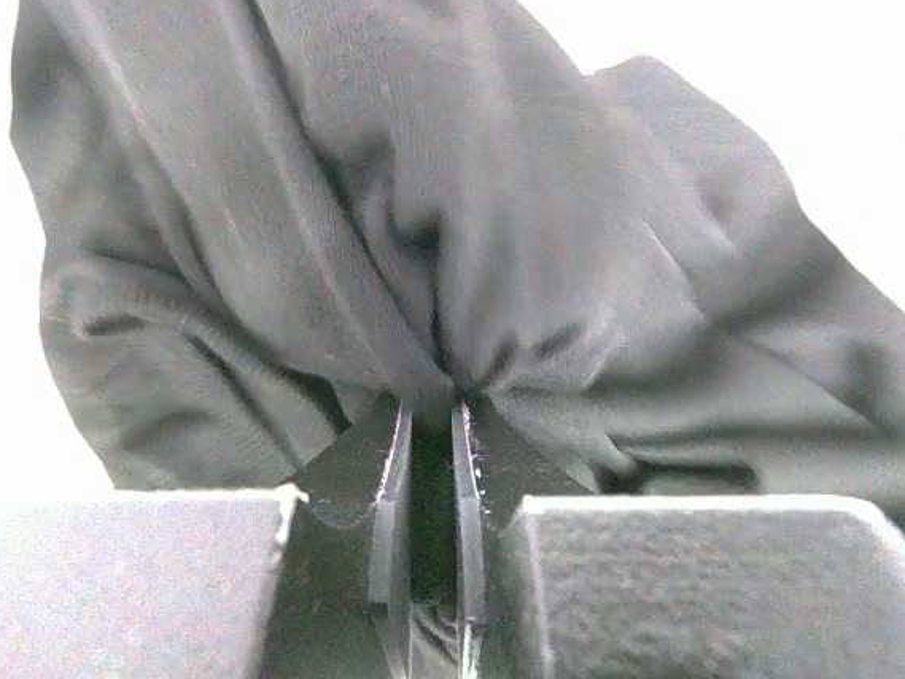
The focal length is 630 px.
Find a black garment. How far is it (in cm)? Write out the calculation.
Position in the image: (331, 182)
Opposite edges: (29, 180), (839, 253)
Span in pixels = √((839 − 29)² + (253 − 180)²) = 813 px
Real span ≈ 19.1 cm
Distance = focal length × real span ÷ span in pixels = 630 × 19.1 ÷ 813 = 14.8 cm
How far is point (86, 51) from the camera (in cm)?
12.6
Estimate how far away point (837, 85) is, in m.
0.176
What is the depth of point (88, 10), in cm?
12.0
